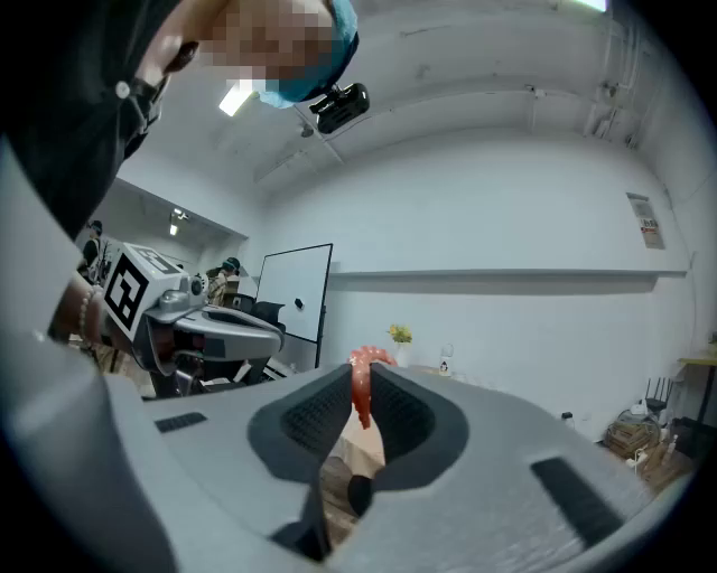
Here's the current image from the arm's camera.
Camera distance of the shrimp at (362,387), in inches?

Depth: 4.0 in.

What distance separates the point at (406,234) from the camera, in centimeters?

136.0 cm.

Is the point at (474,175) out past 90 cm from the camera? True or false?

true

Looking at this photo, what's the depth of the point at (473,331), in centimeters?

Somewhere near 106.8 cm.

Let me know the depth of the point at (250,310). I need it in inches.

Maybe 51.3 in.

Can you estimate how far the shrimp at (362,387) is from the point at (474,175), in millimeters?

1758 mm or so.

